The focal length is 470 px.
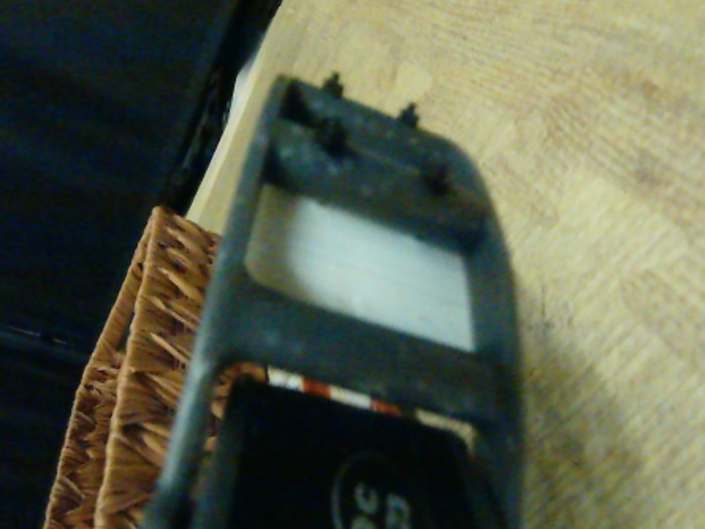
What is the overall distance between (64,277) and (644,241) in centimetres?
67.4

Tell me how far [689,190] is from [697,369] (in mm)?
41

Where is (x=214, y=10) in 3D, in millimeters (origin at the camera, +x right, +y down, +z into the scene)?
(-164, -292, 527)

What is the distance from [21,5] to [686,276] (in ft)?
1.99

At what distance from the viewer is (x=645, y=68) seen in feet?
0.46

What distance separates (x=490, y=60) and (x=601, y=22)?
0.145 ft

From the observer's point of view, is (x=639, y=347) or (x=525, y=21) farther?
(x=525, y=21)

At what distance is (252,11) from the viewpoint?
54.2cm

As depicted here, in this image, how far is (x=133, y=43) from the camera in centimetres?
51.3

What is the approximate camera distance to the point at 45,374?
65.1 centimetres

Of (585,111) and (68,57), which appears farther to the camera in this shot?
(68,57)

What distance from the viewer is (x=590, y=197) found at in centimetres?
14.2

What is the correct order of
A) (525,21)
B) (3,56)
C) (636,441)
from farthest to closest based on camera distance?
(3,56)
(525,21)
(636,441)

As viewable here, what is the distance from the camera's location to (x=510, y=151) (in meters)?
0.17

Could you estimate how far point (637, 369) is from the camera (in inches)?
4.79

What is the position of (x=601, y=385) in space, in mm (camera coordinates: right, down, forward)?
(58, 29, 127)

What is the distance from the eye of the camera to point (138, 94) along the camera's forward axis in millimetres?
543

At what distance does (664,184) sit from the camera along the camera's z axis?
127mm

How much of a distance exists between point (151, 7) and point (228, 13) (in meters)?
0.09

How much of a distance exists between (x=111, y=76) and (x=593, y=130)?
54.4cm

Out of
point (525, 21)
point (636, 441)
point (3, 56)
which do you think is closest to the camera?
point (636, 441)

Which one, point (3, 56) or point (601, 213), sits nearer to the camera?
point (601, 213)

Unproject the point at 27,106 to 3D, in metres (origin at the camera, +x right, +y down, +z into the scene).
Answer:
(-0.372, -0.176, 0.505)
